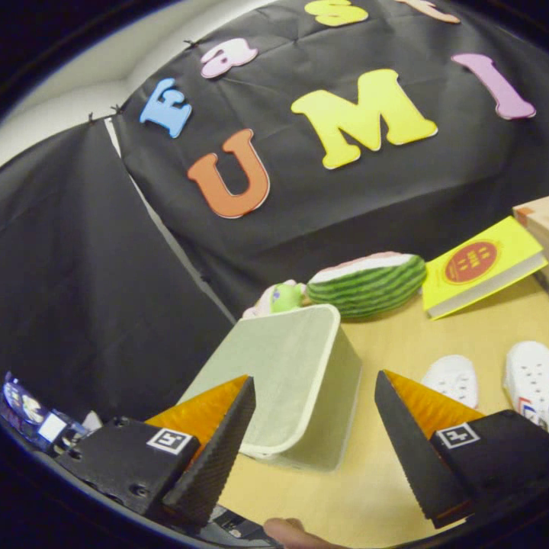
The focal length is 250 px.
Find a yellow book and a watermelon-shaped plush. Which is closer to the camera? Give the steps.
Yellow book: at (499, 256), depth: about 38.4 cm
Watermelon-shaped plush: at (367, 284), depth: about 51.2 cm
Compare the depths: 38.4 < 51.2
Answer: yellow book
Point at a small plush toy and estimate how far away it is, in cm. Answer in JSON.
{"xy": [282, 298], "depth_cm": 64.7}
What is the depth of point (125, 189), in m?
0.82
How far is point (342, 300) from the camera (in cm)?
53.9
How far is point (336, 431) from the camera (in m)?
0.29
